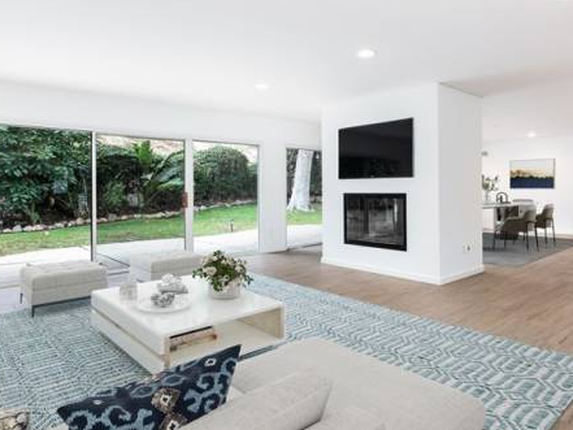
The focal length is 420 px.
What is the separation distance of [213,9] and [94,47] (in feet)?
5.13

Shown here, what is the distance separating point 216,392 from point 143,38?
328 centimetres

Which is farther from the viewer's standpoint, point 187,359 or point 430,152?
point 430,152

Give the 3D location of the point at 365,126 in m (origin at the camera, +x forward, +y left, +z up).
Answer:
(5.69, -1.14, 1.25)

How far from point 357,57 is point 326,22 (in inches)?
36.8

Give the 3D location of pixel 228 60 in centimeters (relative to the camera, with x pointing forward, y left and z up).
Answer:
(420, 56, 157)

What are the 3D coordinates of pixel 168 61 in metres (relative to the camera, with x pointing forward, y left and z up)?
(4.33, 1.17, 1.58)

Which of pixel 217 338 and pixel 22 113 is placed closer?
pixel 217 338

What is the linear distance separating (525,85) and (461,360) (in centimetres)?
371

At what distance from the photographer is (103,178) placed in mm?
6276

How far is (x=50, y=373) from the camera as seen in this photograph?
10.00ft

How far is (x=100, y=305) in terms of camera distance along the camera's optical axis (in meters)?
3.57

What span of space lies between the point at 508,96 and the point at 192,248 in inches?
209

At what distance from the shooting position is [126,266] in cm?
640

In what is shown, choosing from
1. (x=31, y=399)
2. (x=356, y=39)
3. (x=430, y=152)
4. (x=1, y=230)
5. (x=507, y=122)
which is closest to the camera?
(x=31, y=399)

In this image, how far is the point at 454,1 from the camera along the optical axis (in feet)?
8.62

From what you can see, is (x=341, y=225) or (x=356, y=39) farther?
(x=341, y=225)

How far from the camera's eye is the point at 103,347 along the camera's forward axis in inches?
135

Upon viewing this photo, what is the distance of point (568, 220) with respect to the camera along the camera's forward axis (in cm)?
937

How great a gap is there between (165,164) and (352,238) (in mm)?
3164

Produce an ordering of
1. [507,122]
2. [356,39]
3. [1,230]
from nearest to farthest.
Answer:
[356,39] < [1,230] < [507,122]

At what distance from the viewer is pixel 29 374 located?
305 centimetres

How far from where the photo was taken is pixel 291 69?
4451 millimetres
